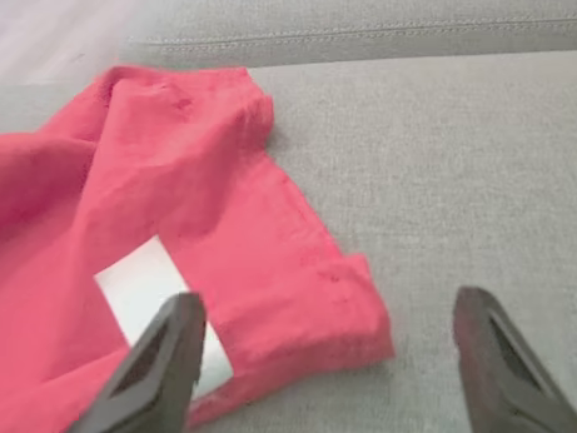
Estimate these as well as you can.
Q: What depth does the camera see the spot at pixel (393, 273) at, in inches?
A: about 9.5 inches
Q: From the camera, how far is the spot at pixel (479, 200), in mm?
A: about 270 millimeters
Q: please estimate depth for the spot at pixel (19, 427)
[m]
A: about 0.188 meters
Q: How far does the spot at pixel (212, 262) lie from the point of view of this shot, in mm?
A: about 251 millimeters
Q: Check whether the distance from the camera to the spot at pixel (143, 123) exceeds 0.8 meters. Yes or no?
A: no
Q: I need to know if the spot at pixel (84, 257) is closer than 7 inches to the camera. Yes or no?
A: no
